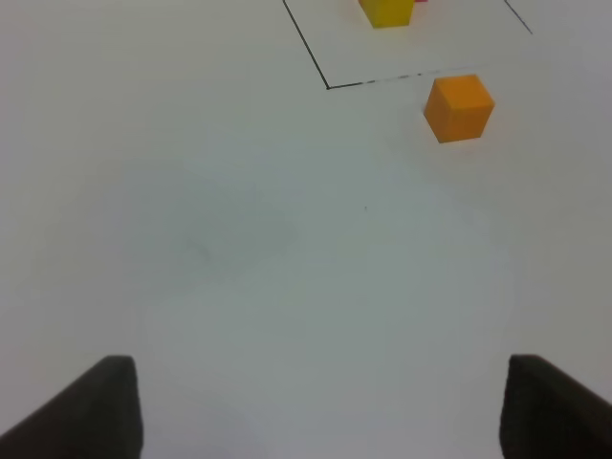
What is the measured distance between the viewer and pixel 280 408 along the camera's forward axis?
0.358 metres

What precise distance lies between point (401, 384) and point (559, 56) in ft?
1.288

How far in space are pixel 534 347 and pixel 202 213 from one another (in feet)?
0.833

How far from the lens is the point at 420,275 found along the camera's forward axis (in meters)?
0.421

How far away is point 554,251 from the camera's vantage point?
440mm

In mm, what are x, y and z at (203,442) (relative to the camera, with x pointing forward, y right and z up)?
(344, -59, -126)

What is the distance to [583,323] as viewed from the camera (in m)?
0.405

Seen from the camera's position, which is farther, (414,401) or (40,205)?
(40,205)

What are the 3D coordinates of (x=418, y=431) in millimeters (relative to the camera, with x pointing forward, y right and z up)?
(355, 69, -124)

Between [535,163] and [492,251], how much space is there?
107 mm

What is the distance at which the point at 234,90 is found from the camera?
1.731 feet

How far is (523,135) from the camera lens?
1.684 ft

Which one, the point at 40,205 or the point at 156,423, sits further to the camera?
the point at 40,205

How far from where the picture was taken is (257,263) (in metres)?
0.419

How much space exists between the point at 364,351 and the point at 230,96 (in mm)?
265

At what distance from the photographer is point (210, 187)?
0.458 metres

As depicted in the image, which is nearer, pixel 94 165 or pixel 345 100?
pixel 94 165

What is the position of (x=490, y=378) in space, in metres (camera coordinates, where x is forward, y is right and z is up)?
(0.377, 0.119, -0.098)

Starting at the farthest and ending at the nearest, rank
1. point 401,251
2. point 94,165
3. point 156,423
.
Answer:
point 94,165
point 401,251
point 156,423

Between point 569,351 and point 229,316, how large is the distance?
22.9cm

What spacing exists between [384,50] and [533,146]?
0.172 metres

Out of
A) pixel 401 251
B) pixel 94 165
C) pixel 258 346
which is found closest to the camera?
pixel 258 346

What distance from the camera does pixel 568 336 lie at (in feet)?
1.309
